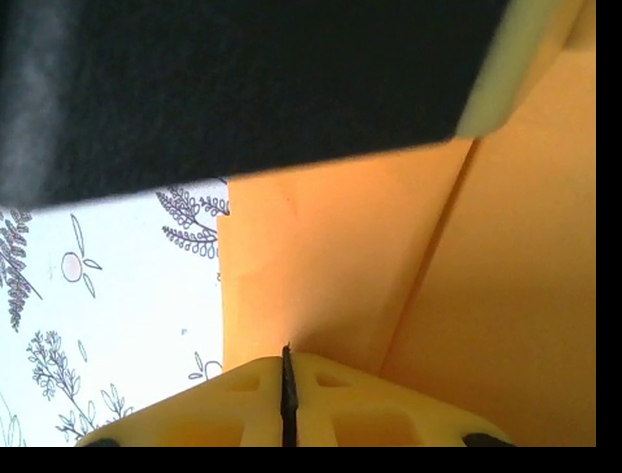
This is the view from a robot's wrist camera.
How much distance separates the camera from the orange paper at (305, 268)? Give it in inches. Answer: 3.7 inches
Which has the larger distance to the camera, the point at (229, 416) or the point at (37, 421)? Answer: the point at (37, 421)
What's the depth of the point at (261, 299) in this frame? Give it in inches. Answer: 3.9 inches
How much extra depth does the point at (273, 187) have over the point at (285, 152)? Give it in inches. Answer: 2.3 inches
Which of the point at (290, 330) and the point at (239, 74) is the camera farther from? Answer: the point at (290, 330)
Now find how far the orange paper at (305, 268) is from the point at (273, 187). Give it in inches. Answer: 0.6 inches
